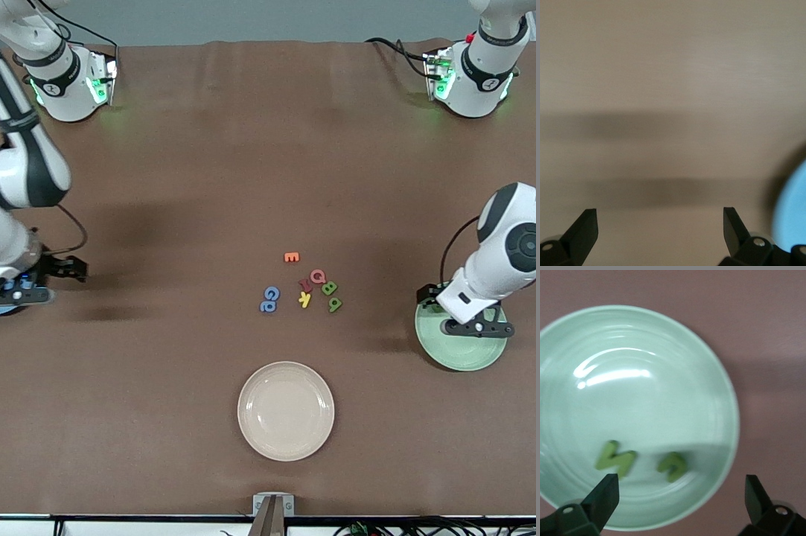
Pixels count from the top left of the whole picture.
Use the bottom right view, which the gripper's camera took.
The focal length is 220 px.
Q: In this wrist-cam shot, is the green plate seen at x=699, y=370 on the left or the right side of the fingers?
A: Going by the photo, right.
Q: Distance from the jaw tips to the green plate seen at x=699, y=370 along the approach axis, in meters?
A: The green plate seen at x=699, y=370: 0.035 m.
